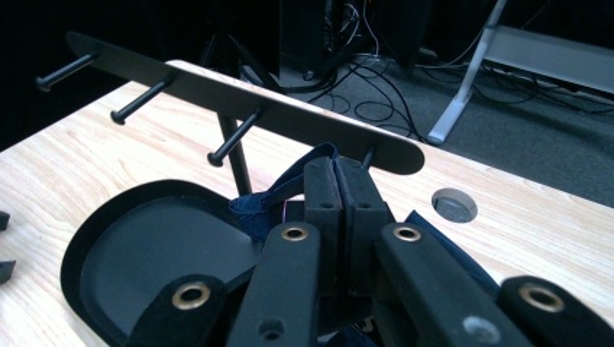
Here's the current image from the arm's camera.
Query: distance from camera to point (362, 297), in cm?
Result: Close to 8 centimeters.
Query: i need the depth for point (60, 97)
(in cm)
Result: Its depth is about 97 centimeters.
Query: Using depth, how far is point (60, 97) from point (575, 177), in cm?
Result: Looks like 186 centimeters.
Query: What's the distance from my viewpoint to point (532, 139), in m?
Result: It's 1.38 meters away.
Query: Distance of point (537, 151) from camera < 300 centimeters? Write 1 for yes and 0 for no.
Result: 1
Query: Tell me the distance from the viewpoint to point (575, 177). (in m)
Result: Its depth is about 1.23 meters.
